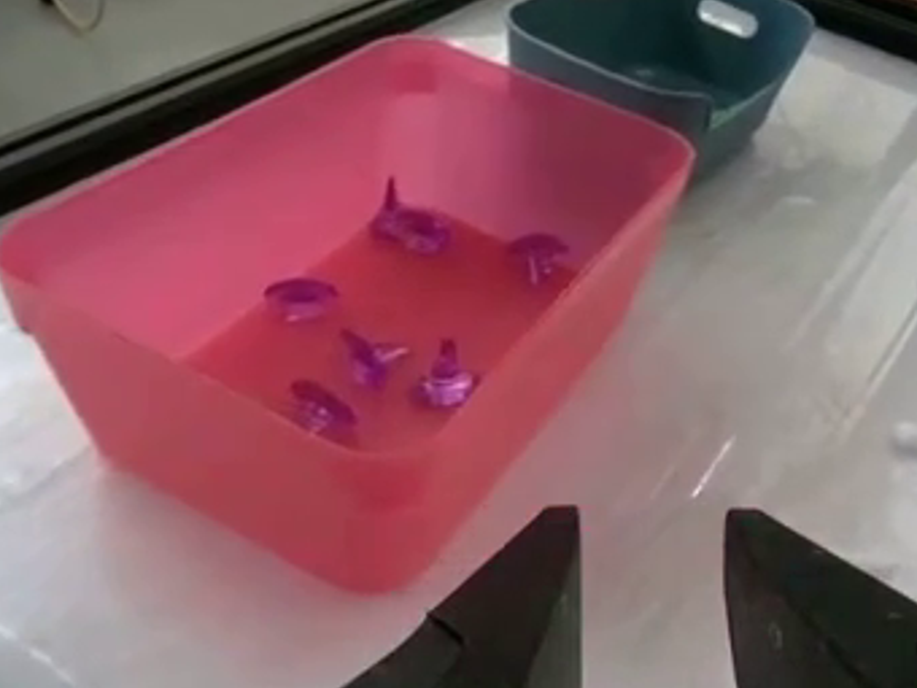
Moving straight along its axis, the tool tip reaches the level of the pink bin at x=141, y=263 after 15 centimeters.
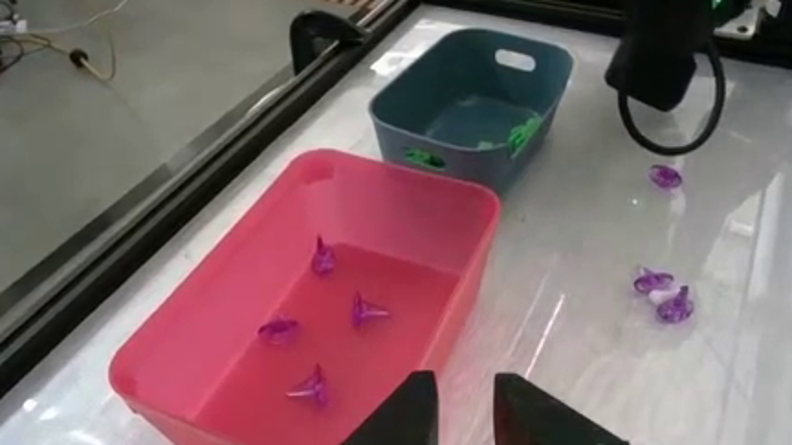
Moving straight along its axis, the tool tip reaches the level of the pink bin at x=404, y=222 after 26 centimeters.
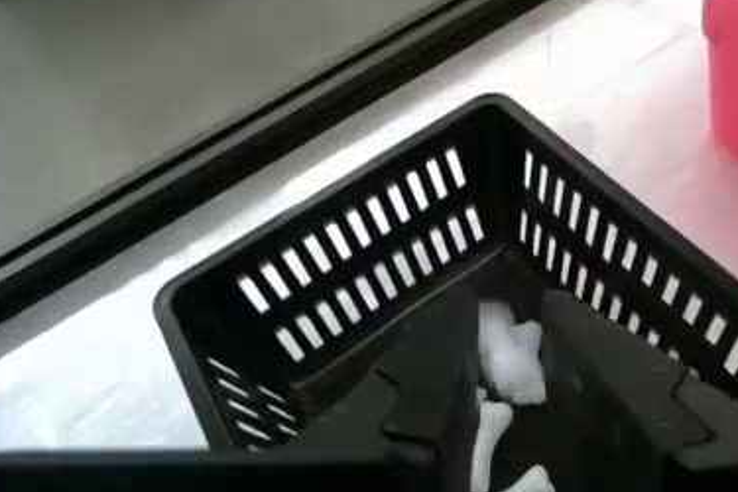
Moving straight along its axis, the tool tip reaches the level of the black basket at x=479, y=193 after 9 centimeters.
